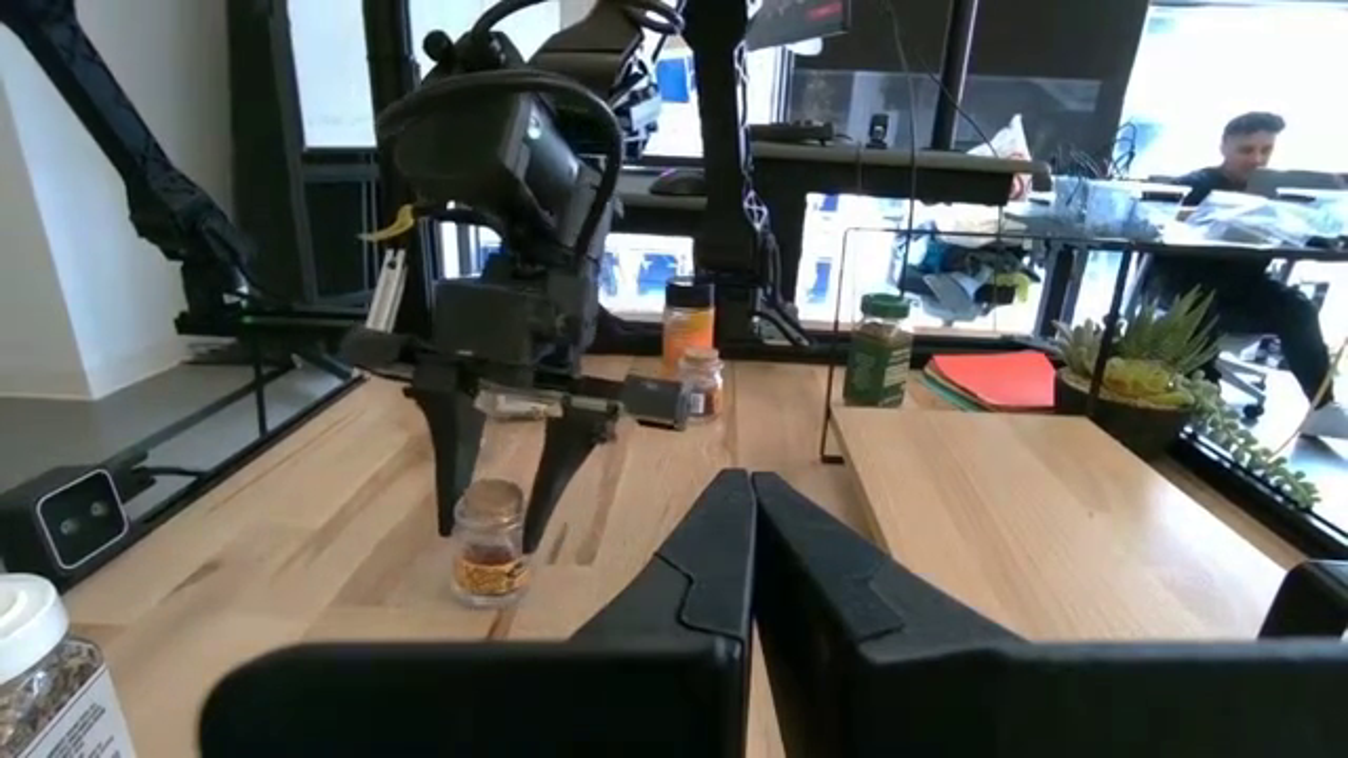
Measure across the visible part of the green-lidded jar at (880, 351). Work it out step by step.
Physical span ≈ 5.2 cm
Opposite edges: (852, 346), (910, 357)
Span in the image = √((910 − 852)² + (357 − 346)²) = 59 px
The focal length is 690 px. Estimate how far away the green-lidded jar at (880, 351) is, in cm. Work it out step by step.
Depth = focal length × physical span ÷ span in the image = 690 × 5.2 ÷ 59 = 60.8 cm
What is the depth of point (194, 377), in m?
2.676
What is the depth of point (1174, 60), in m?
2.840
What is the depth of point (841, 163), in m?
1.038
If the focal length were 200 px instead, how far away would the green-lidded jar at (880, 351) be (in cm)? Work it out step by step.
Depth = focal length × physical span ÷ span in the image = 200 × 5.2 ÷ 59 = 17.6 cm
